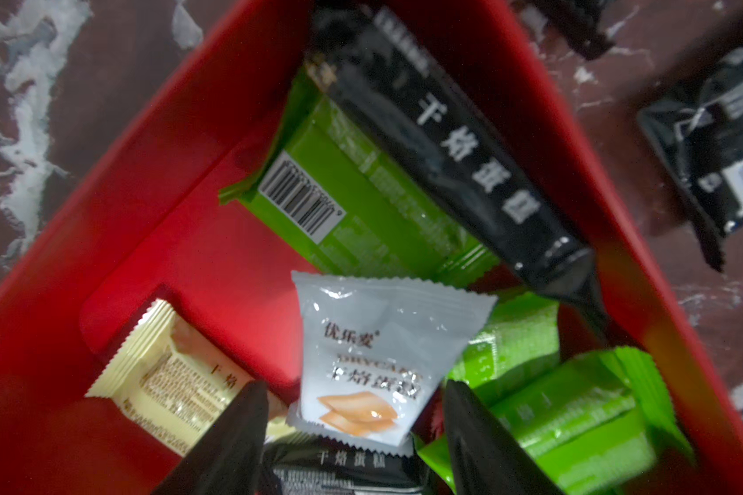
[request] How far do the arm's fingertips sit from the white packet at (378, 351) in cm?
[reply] 1.5cm
